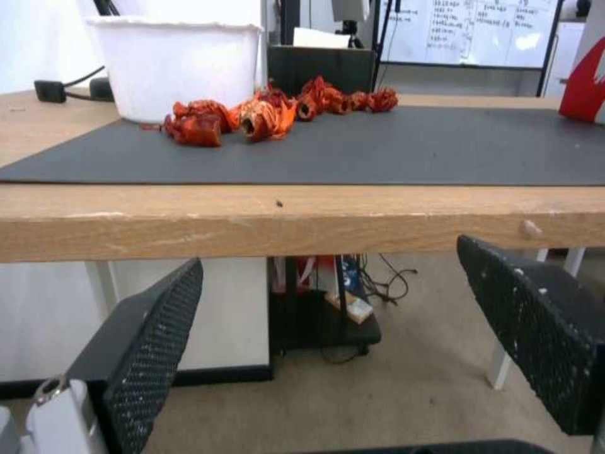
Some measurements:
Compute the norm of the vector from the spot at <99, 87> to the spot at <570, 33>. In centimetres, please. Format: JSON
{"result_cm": 363.8}

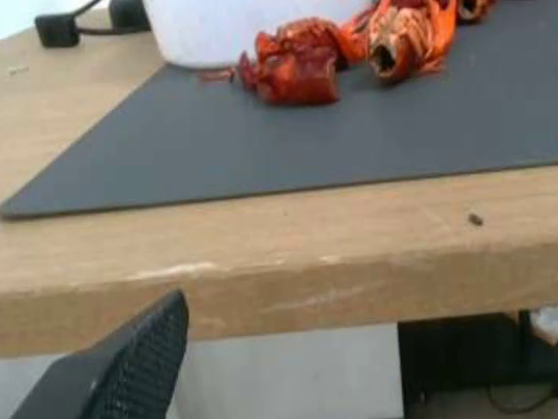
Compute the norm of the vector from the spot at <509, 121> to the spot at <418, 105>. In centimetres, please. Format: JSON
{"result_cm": 5.2}

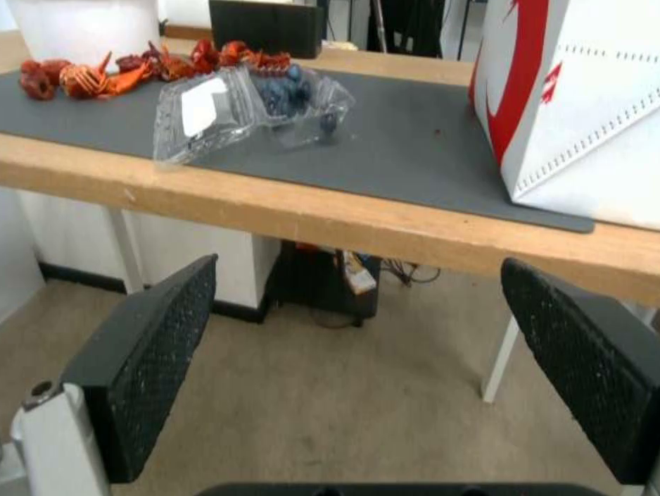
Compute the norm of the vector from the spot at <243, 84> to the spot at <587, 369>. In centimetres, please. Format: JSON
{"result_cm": 41.1}

